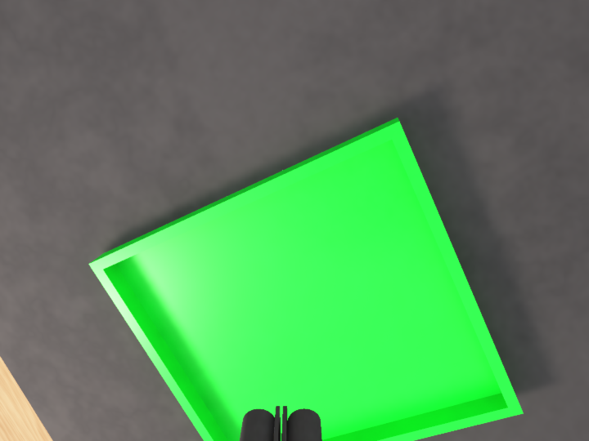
Along the gripper's pointing direction, would the tray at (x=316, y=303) lie beyond a 7 centimeters advance?

yes

Is the tray to your left, gripper-wise?

no

Tell me the gap between the fingertips and the spot at (x=42, y=367). Answer in cm.

The gap is 25.8 centimeters.

What vertical jog, in the gripper's own frame, puts the fingertips in line with the spot at (x=307, y=234) (cm)?

I'd say 2.2 centimeters up.

Determine the left-right offset of the spot at (x=113, y=345) from the fingertips. Answer in cm.

Around 12.2 centimeters left.

Forward gap along the approach axis between gripper tips and the spot at (x=113, y=345) (cm)?

14.9 centimeters or so.

Is the gripper going to be short of the spot at (x=307, y=234) even after moving 20 centimeters in the direction it points?

no

In this picture, the spot at (x=307, y=234) is left of the gripper or right?

Right, that's it.

